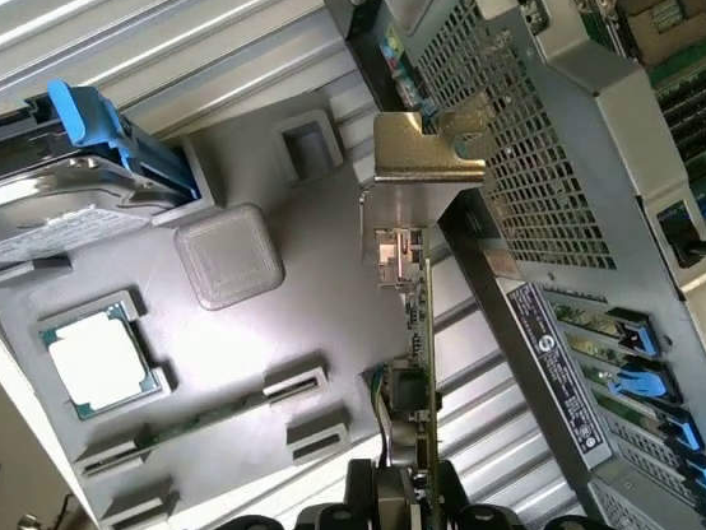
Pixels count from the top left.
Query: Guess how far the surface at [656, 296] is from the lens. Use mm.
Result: 159 millimetres
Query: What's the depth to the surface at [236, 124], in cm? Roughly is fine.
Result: 29 centimetres
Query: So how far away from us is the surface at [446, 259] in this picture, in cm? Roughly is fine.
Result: 32 centimetres
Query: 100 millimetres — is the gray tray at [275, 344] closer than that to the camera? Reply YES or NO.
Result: NO
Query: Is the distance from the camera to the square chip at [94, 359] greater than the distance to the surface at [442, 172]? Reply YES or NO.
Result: YES
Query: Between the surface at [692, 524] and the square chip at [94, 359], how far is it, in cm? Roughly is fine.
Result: 32 centimetres
